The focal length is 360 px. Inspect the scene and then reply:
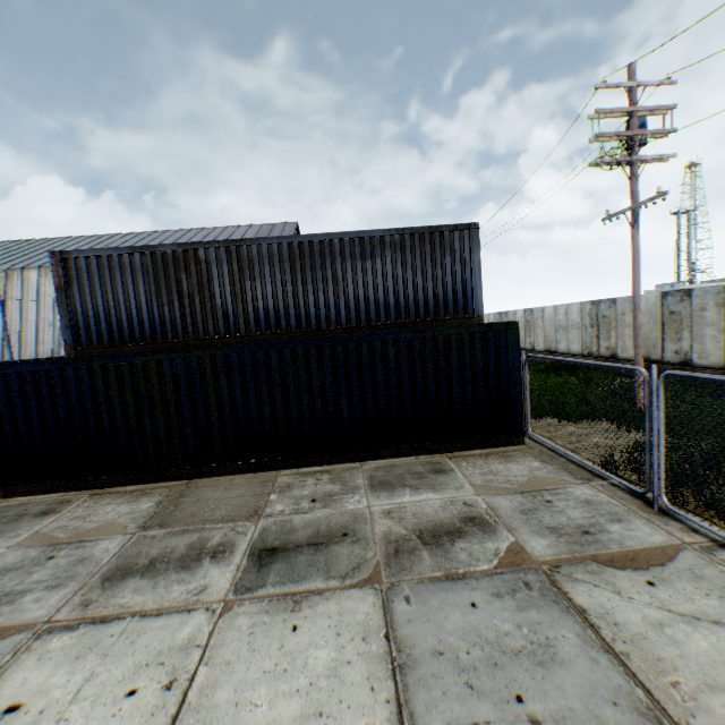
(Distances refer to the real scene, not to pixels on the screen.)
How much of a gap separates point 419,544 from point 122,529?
512cm

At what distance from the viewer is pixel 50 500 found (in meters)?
7.86

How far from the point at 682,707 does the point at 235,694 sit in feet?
11.9

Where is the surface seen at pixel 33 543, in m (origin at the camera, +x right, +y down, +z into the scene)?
(-5.54, 3.04, 6.10)

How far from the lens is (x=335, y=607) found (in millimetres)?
4109

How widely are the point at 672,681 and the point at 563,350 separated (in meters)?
20.9

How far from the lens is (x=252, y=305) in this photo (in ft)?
34.8

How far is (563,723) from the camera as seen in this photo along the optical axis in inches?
109

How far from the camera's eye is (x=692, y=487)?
254 inches

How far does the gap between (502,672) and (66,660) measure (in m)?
4.30

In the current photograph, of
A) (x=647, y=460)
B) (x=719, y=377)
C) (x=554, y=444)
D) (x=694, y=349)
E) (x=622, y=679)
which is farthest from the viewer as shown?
(x=694, y=349)

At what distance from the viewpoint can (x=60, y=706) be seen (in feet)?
10.6

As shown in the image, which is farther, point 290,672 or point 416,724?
point 290,672

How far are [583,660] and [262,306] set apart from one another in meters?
9.87

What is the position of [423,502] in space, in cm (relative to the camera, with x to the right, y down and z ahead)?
(107, 246, 638)

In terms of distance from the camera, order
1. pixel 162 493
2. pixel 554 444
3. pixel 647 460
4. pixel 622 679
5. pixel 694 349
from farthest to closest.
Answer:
1. pixel 694 349
2. pixel 554 444
3. pixel 162 493
4. pixel 647 460
5. pixel 622 679

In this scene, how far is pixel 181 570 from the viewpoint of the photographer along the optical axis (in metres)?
5.02

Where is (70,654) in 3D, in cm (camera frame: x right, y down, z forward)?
(-304, 304, 378)

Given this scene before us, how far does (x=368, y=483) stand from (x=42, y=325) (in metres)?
39.3

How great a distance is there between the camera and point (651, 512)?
5.47 meters

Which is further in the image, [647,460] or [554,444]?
[554,444]

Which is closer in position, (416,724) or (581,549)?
(416,724)

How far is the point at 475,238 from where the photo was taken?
35.4 feet
